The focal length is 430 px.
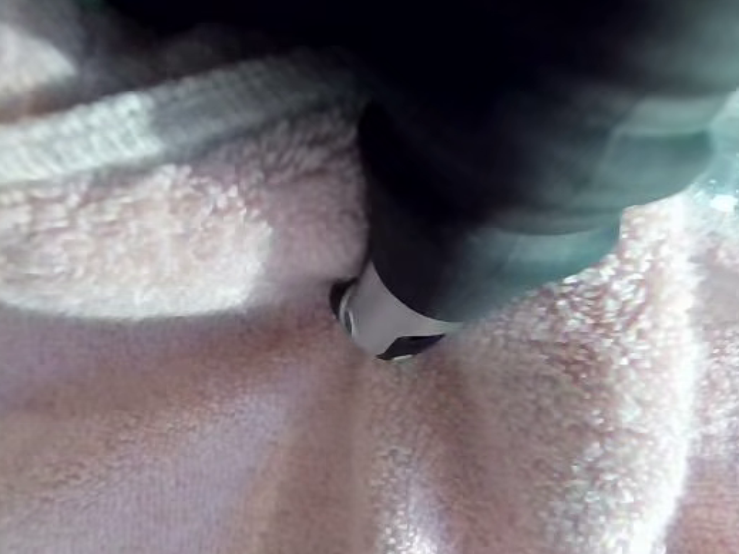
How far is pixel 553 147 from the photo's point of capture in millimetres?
55

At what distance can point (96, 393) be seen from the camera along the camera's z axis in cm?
11.5

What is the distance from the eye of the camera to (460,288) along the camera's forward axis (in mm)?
74

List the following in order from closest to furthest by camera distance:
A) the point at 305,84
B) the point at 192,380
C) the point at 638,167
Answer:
1. the point at 638,167
2. the point at 305,84
3. the point at 192,380

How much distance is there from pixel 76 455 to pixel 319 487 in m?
0.063

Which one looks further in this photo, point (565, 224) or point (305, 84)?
point (305, 84)

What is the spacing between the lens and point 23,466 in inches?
4.46

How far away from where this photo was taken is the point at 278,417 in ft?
0.369

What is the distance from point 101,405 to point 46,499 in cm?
2.5

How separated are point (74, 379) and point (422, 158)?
109 mm

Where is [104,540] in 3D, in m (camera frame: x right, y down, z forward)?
(-0.065, 0.065, 0.109)

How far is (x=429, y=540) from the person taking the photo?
90 millimetres

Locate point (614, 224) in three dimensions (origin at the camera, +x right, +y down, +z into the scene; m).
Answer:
(0.043, -0.009, 0.074)

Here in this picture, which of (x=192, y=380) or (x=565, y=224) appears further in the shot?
(x=192, y=380)

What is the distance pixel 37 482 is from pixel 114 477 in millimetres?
20

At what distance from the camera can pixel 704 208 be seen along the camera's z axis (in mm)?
120

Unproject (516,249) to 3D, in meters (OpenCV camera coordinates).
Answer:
(0.025, -0.005, 0.072)

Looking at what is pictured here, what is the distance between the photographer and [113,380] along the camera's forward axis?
11.5 cm

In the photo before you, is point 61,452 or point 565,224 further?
point 61,452

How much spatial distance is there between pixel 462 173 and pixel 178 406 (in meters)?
0.094

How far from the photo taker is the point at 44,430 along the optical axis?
0.377ft

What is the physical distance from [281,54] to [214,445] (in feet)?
0.314

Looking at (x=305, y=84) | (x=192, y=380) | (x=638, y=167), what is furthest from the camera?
(x=192, y=380)
